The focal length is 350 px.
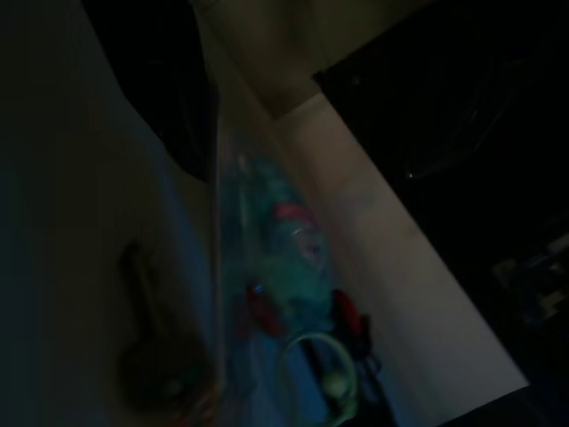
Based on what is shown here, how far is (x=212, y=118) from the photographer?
0.086 metres

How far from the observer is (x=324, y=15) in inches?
34.73

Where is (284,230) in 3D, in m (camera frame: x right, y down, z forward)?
(0.001, 0.005, 0.169)

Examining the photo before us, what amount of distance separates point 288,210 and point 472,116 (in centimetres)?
10.9

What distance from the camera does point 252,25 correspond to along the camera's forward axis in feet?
2.785

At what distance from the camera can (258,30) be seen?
85.3cm

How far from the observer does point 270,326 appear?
165 mm

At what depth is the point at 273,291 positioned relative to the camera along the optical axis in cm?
16.0

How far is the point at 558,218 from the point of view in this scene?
0.760 metres

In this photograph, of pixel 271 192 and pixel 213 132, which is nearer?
pixel 213 132

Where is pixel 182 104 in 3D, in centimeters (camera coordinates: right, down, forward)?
(-2.3, -2.6, 7.9)

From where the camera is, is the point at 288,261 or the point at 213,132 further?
the point at 288,261

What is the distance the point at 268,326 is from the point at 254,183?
71 millimetres

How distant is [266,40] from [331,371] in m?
0.863

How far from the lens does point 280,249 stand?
0.165m

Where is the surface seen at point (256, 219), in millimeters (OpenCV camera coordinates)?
(-13, -1, 173)

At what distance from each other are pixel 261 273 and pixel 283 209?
3.5cm

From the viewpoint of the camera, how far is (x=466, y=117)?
3.07 inches

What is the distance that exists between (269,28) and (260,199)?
821mm

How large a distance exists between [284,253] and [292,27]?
87.7 centimetres
